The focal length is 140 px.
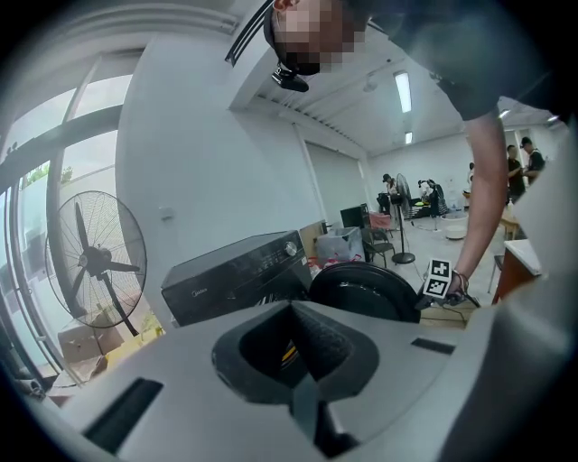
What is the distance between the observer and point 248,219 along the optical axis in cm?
135.8

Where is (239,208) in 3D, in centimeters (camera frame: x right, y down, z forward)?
(-45.3, -22.9, 130.3)

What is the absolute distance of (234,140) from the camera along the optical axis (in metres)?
1.286

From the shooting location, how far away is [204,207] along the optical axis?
108.6 cm

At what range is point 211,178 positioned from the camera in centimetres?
113.2

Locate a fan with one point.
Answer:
(95, 263)

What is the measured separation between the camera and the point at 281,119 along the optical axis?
1.786 metres

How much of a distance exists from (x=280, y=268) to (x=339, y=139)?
357.5 centimetres

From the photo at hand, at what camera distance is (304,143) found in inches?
80.54

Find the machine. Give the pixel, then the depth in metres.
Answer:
(239, 275), 0.437 metres

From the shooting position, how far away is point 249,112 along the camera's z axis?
4.646 feet

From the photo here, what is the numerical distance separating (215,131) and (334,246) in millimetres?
1939

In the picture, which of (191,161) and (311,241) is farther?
(311,241)

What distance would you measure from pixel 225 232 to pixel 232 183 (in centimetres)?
49.2

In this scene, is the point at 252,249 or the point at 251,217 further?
the point at 251,217

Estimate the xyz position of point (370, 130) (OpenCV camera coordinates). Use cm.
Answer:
(224.2, -268.7, 275.6)

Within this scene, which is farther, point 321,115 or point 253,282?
point 321,115

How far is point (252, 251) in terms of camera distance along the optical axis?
478mm

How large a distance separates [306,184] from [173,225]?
178.0 centimetres

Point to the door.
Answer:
(370, 290)
